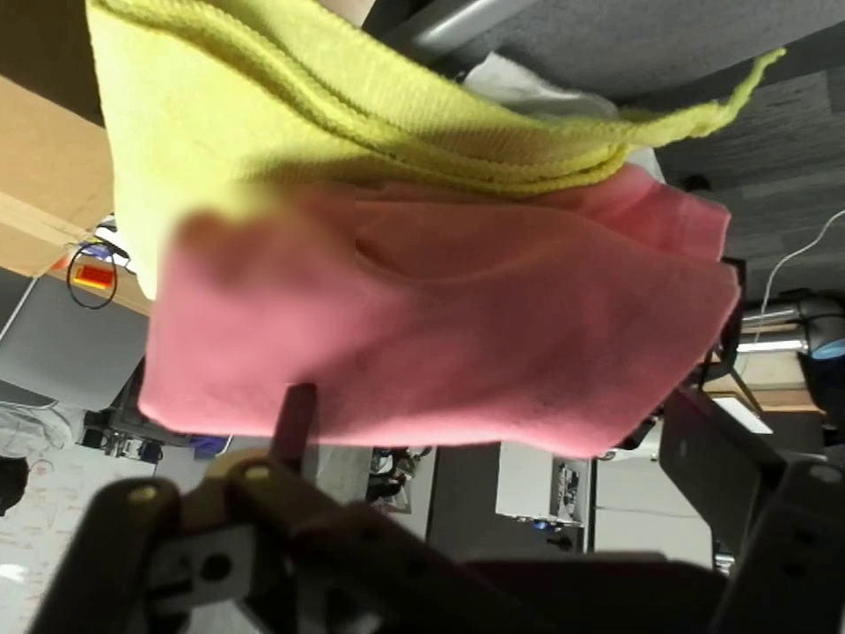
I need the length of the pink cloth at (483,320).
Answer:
14.3 centimeters.
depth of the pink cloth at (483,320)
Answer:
14.9 centimeters.
